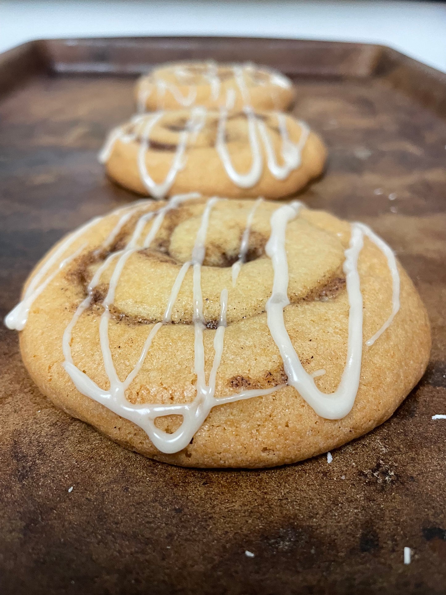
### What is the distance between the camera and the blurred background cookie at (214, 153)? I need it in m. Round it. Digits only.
0.21

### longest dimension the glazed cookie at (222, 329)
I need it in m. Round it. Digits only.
0.09

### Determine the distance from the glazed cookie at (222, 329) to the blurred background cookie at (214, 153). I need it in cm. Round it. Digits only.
9

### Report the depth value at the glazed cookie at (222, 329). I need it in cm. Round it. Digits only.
14

